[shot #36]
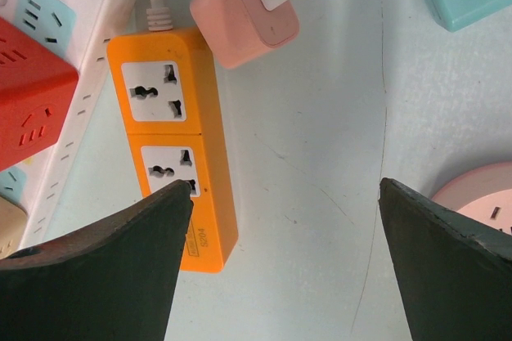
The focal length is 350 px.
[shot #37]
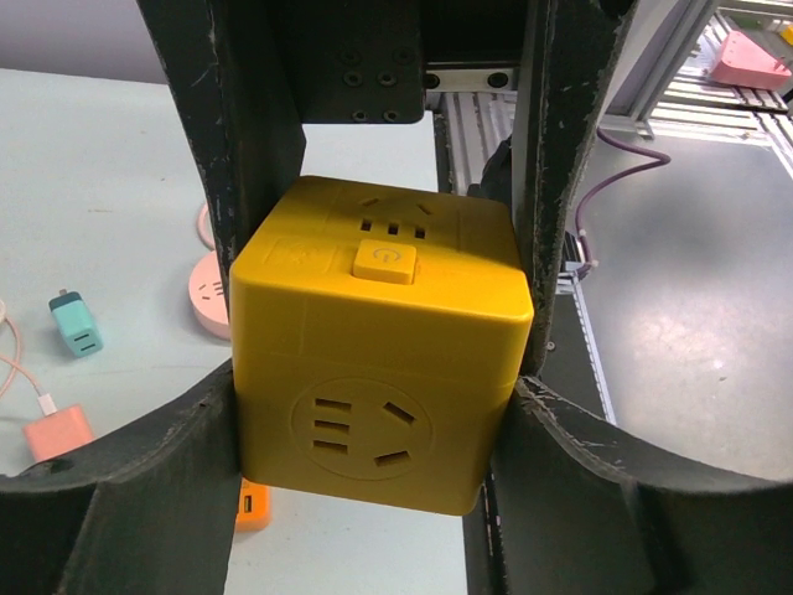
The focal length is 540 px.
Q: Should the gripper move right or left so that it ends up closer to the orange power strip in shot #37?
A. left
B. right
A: A. left
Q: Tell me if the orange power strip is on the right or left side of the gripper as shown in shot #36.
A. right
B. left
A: B. left
